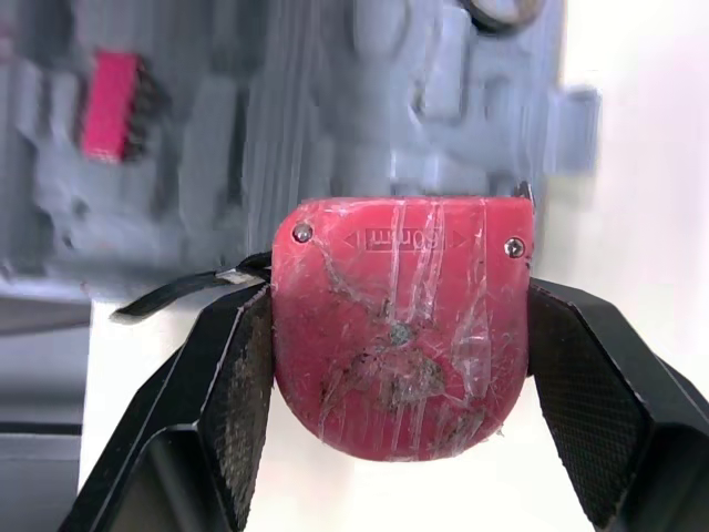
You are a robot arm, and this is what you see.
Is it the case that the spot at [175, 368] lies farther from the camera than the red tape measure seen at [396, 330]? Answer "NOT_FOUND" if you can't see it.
no
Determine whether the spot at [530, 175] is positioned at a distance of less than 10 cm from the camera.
no
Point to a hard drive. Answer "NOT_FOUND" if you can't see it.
NOT_FOUND
